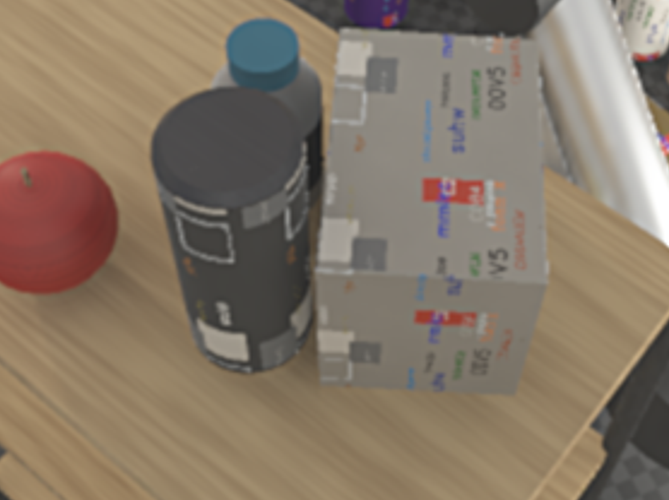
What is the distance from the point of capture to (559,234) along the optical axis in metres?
0.527

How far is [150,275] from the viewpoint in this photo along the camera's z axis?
518 mm

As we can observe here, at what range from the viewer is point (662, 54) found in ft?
3.851

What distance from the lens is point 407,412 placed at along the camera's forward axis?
1.580 ft

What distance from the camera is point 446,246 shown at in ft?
1.346

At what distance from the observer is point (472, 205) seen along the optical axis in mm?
419

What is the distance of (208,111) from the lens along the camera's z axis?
397 mm
